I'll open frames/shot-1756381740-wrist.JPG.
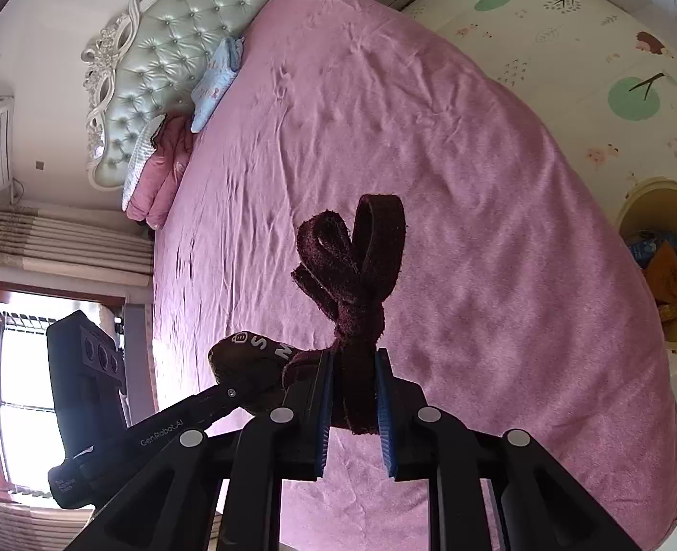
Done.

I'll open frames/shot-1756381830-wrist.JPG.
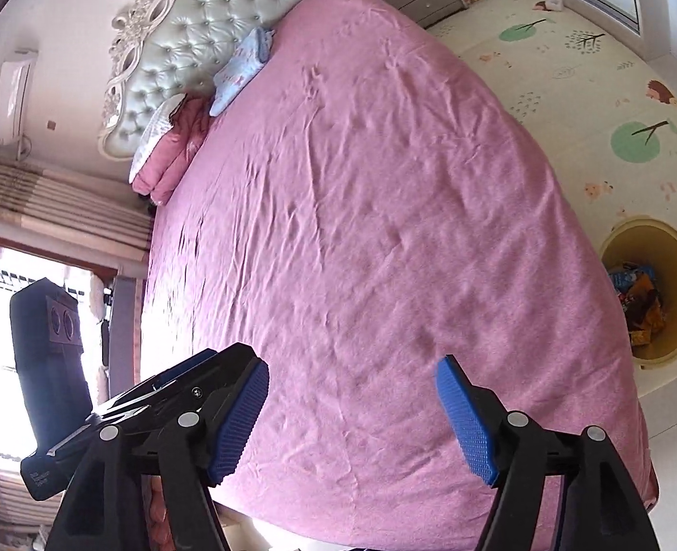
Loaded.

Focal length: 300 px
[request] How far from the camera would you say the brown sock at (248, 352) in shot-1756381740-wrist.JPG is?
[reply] 6.9 inches or so.
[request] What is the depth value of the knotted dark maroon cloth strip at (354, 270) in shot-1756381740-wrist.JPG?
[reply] I'd estimate 4.6 inches.
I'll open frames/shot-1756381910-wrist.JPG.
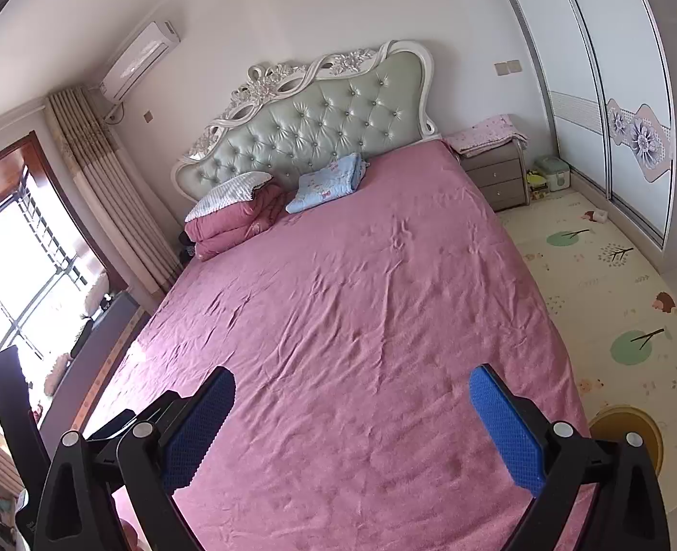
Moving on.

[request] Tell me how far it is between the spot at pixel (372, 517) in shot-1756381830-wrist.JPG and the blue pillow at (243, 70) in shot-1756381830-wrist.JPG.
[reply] 67.2 inches
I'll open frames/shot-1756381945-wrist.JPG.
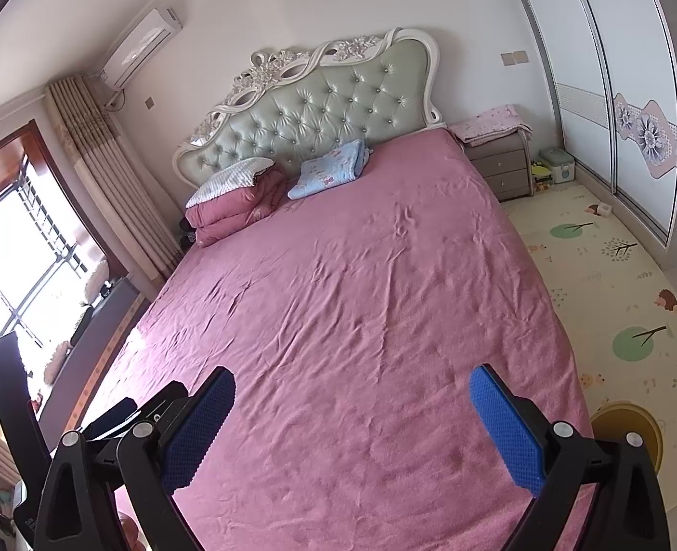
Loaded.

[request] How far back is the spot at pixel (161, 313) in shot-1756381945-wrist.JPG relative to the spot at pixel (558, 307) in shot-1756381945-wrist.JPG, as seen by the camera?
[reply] Looks like 18.3 inches.
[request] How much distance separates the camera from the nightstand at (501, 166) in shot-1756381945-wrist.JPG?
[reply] Depth: 59.8 inches.
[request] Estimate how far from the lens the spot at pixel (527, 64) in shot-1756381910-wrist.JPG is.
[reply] The depth is 52.2 inches.
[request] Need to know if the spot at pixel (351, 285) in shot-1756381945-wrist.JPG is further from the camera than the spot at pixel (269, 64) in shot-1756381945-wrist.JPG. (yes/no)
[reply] no
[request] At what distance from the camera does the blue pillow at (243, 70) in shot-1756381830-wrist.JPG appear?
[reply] Close to 46.1 inches.
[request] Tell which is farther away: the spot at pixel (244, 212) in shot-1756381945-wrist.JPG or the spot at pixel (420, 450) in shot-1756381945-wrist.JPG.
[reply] The spot at pixel (244, 212) in shot-1756381945-wrist.JPG is the farther one.
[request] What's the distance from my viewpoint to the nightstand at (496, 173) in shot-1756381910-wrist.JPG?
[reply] About 61.3 inches from the camera.
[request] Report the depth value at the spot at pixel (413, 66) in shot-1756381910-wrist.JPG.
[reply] 57.4 inches from the camera.
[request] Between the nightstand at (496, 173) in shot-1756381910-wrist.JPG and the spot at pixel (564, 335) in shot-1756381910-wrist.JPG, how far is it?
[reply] Somewhere around 42.8 inches.
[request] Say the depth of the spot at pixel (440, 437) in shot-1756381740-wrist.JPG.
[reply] Looks like 2.7 inches.
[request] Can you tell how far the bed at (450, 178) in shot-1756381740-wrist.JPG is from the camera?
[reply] About 11.9 inches.
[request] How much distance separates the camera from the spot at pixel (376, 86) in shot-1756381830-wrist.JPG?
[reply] Its depth is about 20.8 inches.
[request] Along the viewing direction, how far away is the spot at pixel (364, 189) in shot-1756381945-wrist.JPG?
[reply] Its depth is about 54.0 inches.
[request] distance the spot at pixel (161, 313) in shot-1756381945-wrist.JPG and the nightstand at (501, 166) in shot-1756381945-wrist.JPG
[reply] Best guess: 85.4 inches.
